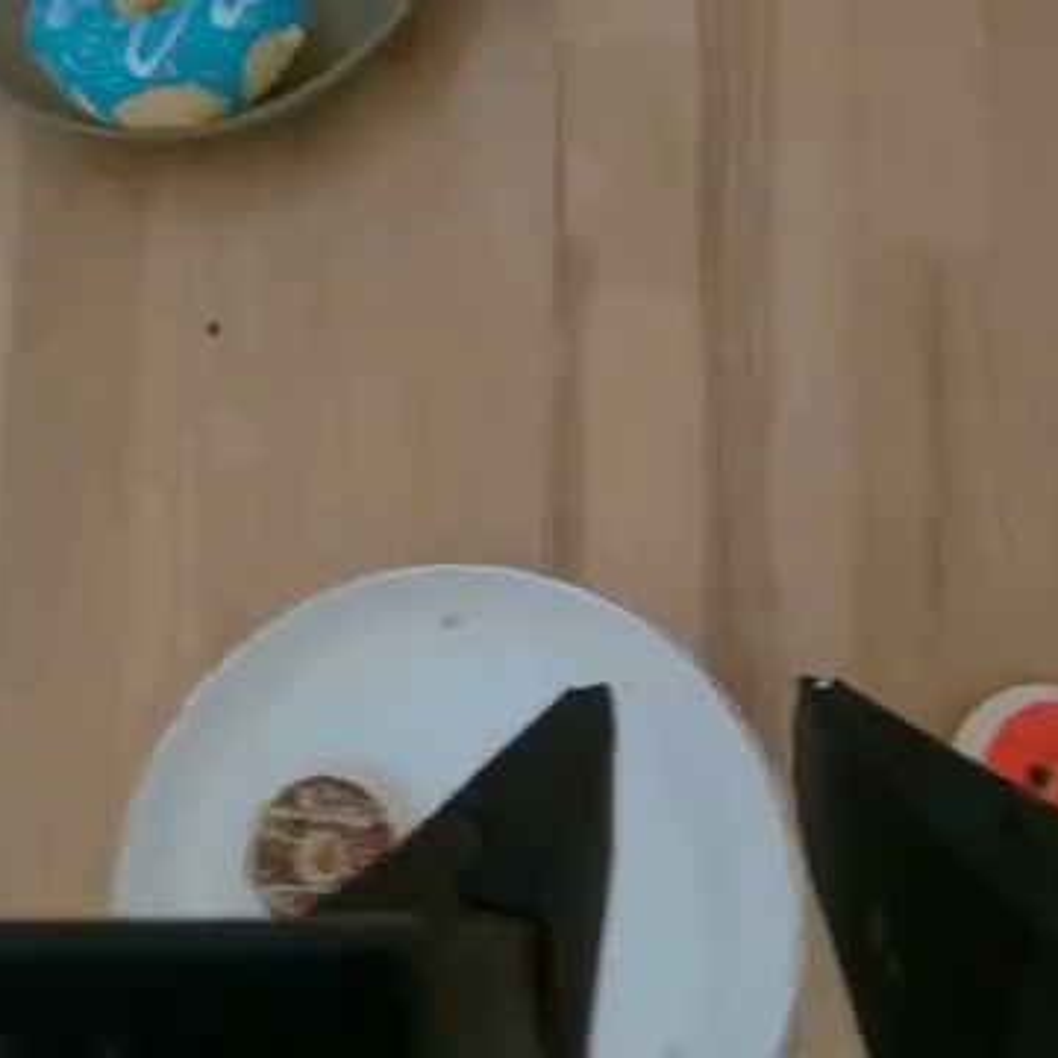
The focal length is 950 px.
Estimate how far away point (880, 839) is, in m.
0.077
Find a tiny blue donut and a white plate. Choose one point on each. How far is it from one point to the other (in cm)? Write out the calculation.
Tiny blue donut: at (160, 63), depth ≈ 31.4 cm
White plate: at (386, 686), depth ≈ 30.2 cm
Gap across the image ≈ 22.0 cm
Depth gap = 31.4 − 30.2 = 1.2 cm
Total distance = √(gap across the image² + depth gap²) = √(22.0² + 1.2²) = 22.0 cm
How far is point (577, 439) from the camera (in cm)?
32.4
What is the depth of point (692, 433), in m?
0.322
